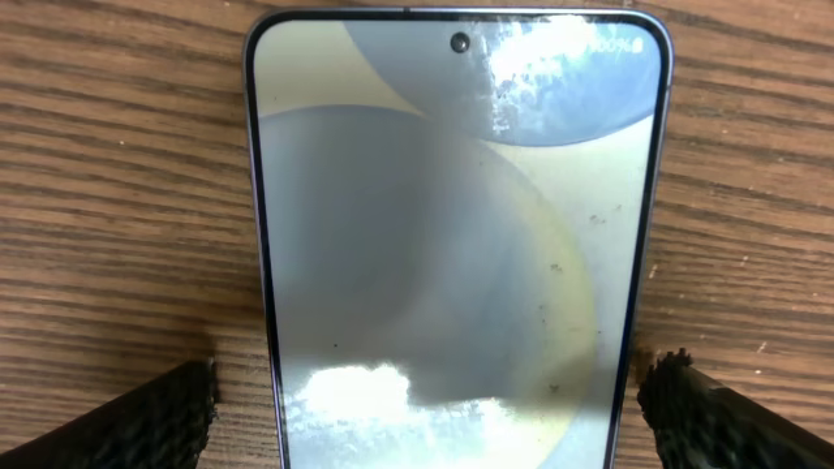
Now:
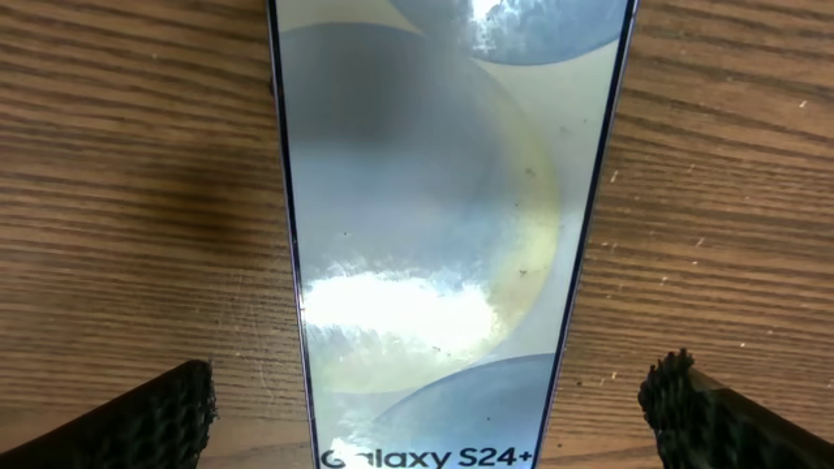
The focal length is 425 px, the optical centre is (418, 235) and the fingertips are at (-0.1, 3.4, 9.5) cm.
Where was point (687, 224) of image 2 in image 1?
[744, 326]
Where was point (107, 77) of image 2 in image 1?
[65, 166]
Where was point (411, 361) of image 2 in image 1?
out of view
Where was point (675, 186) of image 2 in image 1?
[727, 282]
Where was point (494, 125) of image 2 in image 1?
[511, 216]
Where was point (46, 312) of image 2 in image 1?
out of view
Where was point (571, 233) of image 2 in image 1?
[610, 346]
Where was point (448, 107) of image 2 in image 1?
[457, 196]
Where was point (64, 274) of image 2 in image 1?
out of view
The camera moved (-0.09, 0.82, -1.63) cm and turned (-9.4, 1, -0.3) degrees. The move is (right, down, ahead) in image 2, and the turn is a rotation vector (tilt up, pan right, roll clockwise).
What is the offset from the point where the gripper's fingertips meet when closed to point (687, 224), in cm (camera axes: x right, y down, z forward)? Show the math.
In image 1: (744, 326)
Lens distortion: small
Without the rotation = (744, 326) rotated by (9.4, -1, 0.3) degrees = (725, 256)
Disparity in x = 725 - 687 = 38 px
Pixels from centre = 725 - 418 = 307 px
Depth = (focal length · move right - pixels from centre · move ahead) / disparity = (425 · (-0.09) - 307 · (-1.63)) / 38 = (-38.25 - (-500.41)) / 38 = 462.16 / 38 = 12.2 cm
Right of the camera = (x - centre x) · depth / focal length = (687 - 418) · 12.2 / 425 = 7.7 cm
Down from the camera = (y - centre y) · depth / focal length = (224 - 235) · 12.2 / 425 = -0.3 cm
Offset = (right, down, depth) - fingertips = (7.7, -0.3, 12.2) - (-0.1, 3.4, 9.5) = (7.8, -3.7, 2.7) cm
Would closing now pinch that exact spot? no
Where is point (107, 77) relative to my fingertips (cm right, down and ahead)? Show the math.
In image 1: (65, 166)
Lens distortion: small
Without the rotation = (65, 166) rotated by (9.4, -1, 0.3) degrees = (37, 88)
Disparity in x = 37 - 107 = -70 px
Pixels from centre = 37 - 418 = -381 px
Depth = (focal length · move right - pixels from centre · move ahead) / disparity = (425 · (-0.09) - (-381) · (-1.63)) / (-70) = (-38.25 - 621.03) / (-70) = -659.28 / (-70) = 9.4 cm
Right of the camera = (x - centre x) · depth / focal length = (107 - 418) · 9.4 / 425 = -6.9 cm
Down from the camera = (y - centre y) · depth / focal length = (77 - 235) · 9.4 / 425 = -3.5 cm
Offset = (right, down, depth) - fingertips = (-6.9, -3.5, 9.4) - (-0.1, 3.4, 9.5) = (-6.8, -6.9, -0.1) cm
Would closing now pinch that exact spot? no
